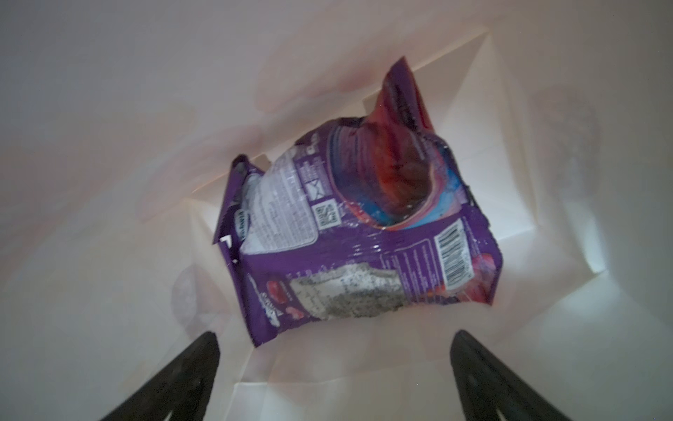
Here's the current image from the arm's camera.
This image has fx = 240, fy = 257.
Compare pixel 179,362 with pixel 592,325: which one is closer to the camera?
pixel 179,362
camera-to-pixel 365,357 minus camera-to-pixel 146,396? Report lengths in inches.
3.8
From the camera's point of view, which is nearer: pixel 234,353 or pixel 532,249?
pixel 532,249
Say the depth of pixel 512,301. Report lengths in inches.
5.8
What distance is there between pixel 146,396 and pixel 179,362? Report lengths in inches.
0.5
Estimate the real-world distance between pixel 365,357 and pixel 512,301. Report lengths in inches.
3.9
